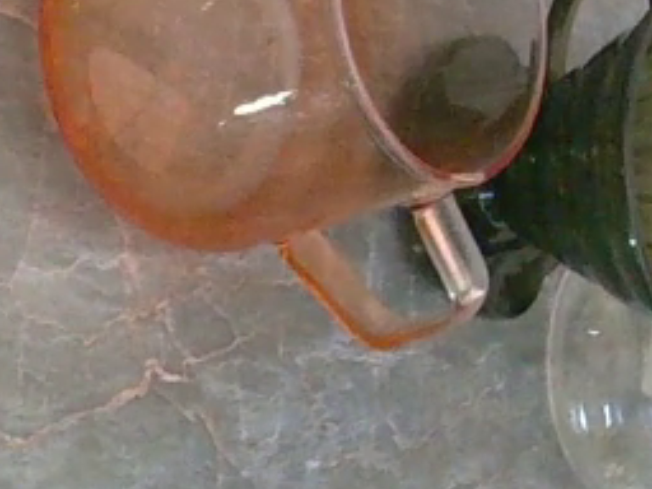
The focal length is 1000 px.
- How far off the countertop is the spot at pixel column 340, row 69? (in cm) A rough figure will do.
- roughly 9cm
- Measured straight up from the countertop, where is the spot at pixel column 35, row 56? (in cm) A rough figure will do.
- roughly 0cm
